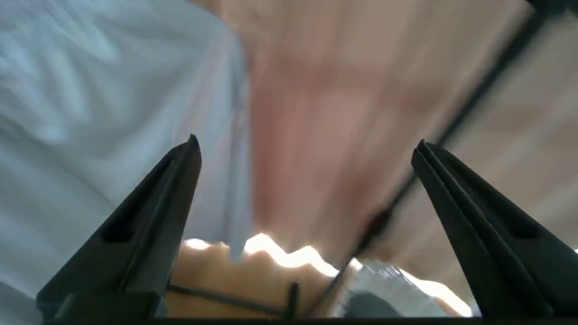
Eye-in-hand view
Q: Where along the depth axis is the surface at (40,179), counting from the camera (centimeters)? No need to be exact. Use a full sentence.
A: The surface at (40,179) has a depth from the camera of 32 cm.
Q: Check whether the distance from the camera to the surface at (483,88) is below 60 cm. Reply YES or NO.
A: YES
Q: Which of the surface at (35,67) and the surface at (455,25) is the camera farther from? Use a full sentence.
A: Between the surface at (35,67) and the surface at (455,25), the more distant from the lens is the surface at (455,25).
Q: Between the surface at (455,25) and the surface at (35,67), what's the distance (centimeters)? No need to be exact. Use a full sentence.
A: The straight-line distance between the surface at (455,25) and the surface at (35,67) is 57 cm.
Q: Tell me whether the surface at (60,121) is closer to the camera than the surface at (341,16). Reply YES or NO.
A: YES
